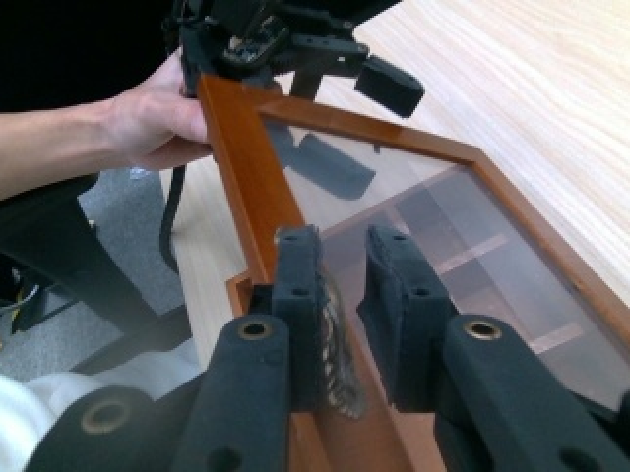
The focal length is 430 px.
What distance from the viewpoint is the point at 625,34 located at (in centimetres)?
38.4

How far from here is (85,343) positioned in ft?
4.755

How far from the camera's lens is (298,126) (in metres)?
0.218

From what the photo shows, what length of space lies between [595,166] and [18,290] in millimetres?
1810

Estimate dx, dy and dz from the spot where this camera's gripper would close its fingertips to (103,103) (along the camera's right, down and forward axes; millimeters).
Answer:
(-152, -98, 178)

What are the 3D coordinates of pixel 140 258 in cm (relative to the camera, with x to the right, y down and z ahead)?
(-62.7, 8.2, 152.3)

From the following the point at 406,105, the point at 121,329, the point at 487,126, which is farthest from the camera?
the point at 121,329

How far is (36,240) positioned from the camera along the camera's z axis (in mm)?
450

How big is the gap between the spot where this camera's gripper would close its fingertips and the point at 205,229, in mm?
334

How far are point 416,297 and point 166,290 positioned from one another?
1433 mm

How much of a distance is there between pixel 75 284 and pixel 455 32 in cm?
52.8

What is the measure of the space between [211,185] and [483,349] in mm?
421

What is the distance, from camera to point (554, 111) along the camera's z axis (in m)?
0.364

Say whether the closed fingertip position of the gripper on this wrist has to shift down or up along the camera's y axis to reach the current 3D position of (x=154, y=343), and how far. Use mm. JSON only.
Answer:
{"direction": "down", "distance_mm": 132}

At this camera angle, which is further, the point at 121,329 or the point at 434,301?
the point at 121,329

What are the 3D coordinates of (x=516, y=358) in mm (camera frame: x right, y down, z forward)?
(31, 19, 65)

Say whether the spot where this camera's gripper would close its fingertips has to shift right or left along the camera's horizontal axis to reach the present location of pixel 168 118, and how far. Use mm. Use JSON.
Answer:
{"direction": "left", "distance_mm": 91}

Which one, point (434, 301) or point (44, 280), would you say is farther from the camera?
point (44, 280)

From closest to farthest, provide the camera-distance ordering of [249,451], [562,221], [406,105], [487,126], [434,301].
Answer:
[249,451]
[434,301]
[406,105]
[562,221]
[487,126]

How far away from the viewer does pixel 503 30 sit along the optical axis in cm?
43.8

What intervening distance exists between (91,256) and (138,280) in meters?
1.031

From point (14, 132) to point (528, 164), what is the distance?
400mm

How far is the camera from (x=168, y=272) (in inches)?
56.69

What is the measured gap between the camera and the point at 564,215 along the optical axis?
0.312 meters

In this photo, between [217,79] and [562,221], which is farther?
[562,221]

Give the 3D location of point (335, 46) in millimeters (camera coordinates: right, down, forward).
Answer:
(12, -113, 254)

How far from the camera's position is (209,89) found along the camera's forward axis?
0.672ft
